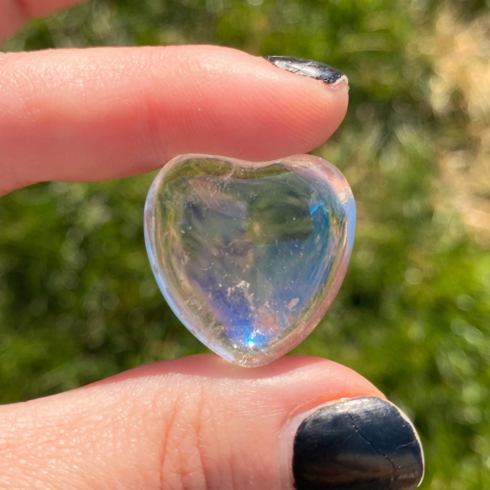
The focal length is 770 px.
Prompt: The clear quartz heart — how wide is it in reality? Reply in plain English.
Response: 1.0 inches or so.

